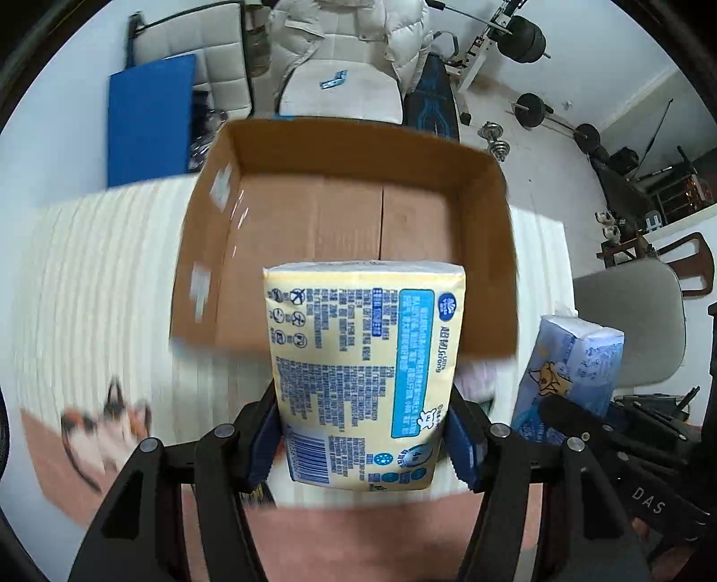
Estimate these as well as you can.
> I want to know how far the spot at x=409, y=220 is from the camera.
about 33.3 centimetres
> Check whether the distance from the camera to the spot at x=449, y=172 exceeds 40 centimetres. True or false?
false
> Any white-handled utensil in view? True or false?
false
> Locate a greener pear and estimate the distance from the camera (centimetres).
no greener pear in view
> What's the distance from my viewpoint to the open cardboard box at x=345, y=215?
about 32.3 centimetres
